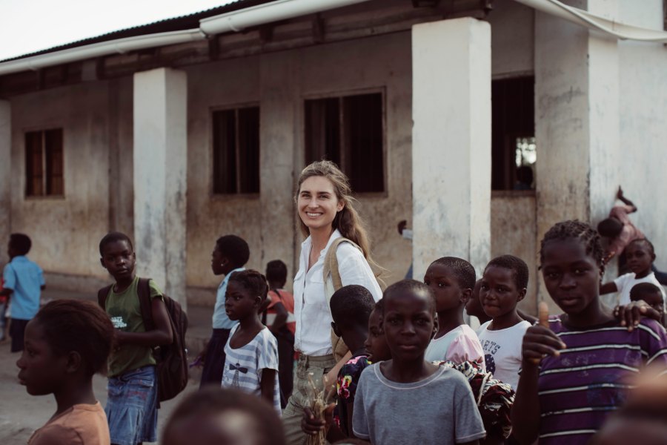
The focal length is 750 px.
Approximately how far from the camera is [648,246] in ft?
19.6

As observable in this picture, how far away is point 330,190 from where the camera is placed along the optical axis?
3.67 metres

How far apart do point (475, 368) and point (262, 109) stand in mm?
7965

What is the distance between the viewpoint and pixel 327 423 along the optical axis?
2.70m

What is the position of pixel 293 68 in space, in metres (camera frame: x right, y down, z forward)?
(-0.52, -2.04, 9.93)

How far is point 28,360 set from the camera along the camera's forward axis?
95.5 inches

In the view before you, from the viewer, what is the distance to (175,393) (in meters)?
4.06

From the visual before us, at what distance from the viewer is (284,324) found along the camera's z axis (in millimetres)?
5531

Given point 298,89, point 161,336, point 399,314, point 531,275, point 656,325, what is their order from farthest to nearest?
point 298,89 → point 531,275 → point 161,336 → point 399,314 → point 656,325

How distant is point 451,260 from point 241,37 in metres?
5.90

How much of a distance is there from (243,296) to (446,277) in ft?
4.24

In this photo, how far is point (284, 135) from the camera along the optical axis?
10016 millimetres

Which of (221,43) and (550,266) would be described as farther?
(221,43)

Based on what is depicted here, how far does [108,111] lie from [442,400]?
1118 cm

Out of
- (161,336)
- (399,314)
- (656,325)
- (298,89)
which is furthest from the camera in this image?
(298,89)

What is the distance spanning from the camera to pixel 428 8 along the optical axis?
672 centimetres

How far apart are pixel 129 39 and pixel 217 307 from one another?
16.5 feet

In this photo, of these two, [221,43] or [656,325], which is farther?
[221,43]

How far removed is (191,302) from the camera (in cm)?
1124

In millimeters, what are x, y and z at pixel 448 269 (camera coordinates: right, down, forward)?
(500, 204, 3256)

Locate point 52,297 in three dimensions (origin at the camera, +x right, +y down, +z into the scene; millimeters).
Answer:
(-4629, 1238, 12344)

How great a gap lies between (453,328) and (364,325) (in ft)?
1.21

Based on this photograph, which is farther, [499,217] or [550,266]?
[499,217]
